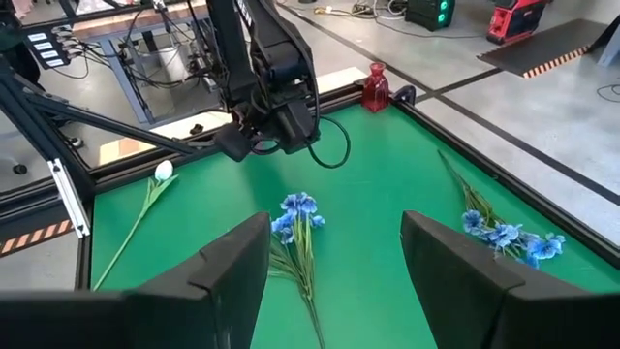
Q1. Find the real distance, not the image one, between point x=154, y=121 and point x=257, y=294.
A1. 217.0 cm

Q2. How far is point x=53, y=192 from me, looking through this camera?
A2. 66.4 cm

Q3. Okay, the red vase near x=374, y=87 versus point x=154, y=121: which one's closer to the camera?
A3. the red vase near x=374, y=87

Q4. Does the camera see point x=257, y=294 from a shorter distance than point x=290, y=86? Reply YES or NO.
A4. YES

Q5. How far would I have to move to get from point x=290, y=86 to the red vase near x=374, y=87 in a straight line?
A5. 38.7 cm

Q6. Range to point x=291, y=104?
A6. 45.0 cm

